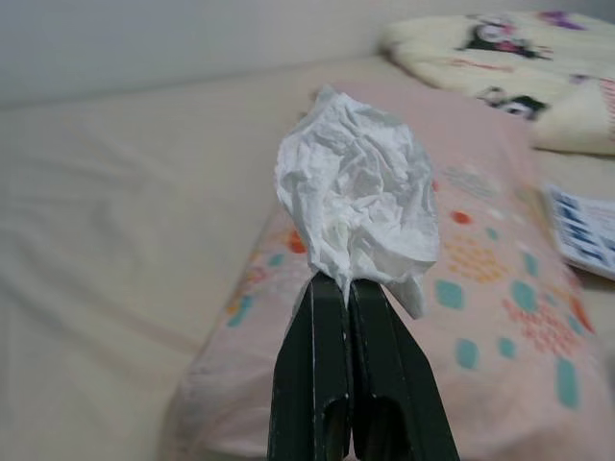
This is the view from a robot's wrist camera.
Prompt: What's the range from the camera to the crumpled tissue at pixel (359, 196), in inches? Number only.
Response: 4.7

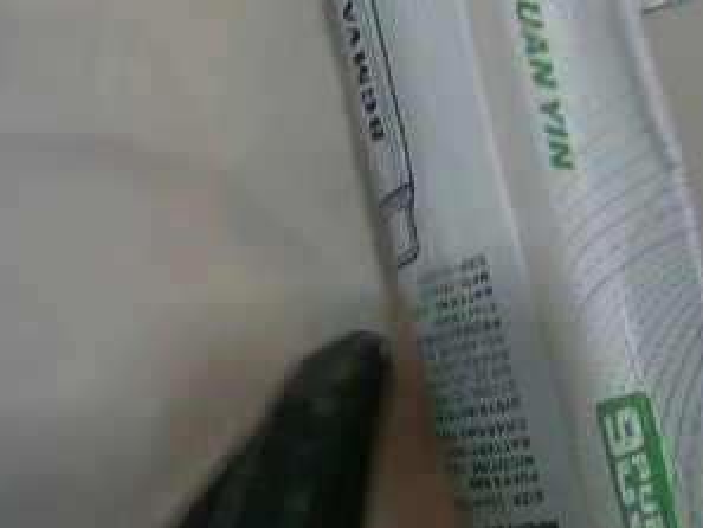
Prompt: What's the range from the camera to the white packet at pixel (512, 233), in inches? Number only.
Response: 3.6

